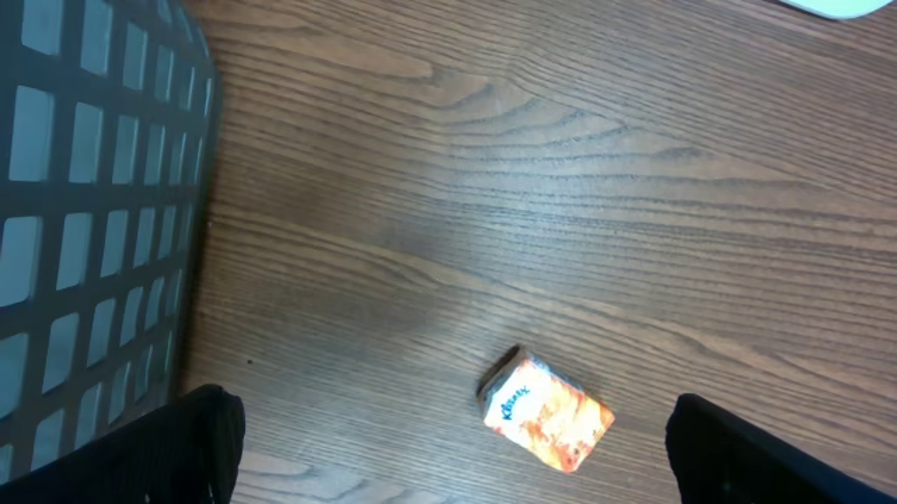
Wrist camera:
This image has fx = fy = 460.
The small orange Kleenex tissue pack at pixel x=548, y=412 sits on which side of the fingers, left or right? Format: JSON
Answer: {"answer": "right"}
